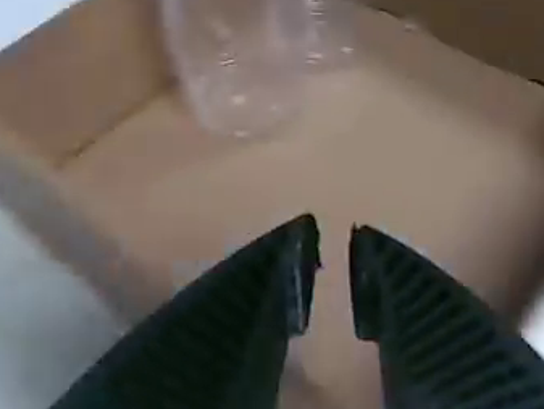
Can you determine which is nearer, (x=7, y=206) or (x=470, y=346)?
(x=470, y=346)

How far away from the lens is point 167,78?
0.924ft

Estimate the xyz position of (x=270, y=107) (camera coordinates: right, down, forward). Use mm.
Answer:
(-1, -36, 271)

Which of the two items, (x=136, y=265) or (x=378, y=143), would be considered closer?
(x=136, y=265)

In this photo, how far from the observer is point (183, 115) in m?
0.278

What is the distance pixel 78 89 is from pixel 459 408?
0.642ft

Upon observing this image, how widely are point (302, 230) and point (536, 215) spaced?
0.416 ft

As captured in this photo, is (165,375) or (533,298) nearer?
(165,375)

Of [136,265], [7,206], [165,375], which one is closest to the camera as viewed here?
[165,375]

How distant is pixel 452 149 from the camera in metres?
0.253

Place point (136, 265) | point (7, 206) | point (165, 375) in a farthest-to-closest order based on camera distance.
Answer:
point (7, 206) → point (136, 265) → point (165, 375)

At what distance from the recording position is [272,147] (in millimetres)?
263

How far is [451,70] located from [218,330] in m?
0.200

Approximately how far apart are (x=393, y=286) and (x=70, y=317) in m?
0.137

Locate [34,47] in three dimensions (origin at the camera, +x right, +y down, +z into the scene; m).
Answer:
(-0.072, -0.048, 0.233)

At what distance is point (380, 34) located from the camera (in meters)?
0.294

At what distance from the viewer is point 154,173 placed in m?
0.261

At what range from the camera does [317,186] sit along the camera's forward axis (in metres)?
0.250

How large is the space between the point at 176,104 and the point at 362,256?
0.168 meters

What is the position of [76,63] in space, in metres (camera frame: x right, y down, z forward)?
(-0.064, -0.046, 0.248)

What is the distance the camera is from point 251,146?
0.264 m

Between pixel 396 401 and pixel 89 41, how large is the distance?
0.184 meters

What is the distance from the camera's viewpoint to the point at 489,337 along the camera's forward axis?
10.3 cm
